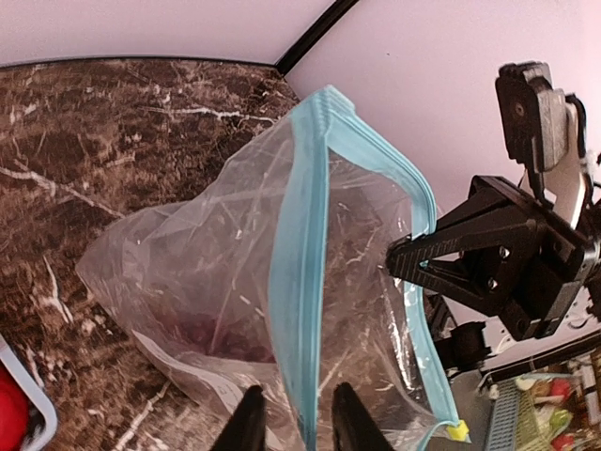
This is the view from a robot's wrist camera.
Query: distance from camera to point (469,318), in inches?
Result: 28.7 in
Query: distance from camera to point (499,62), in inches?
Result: 20.3 in
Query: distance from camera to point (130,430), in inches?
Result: 9.2 in
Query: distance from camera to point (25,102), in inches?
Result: 11.5 in
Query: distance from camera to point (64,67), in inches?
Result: 13.8 in
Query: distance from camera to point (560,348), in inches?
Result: 22.4 in
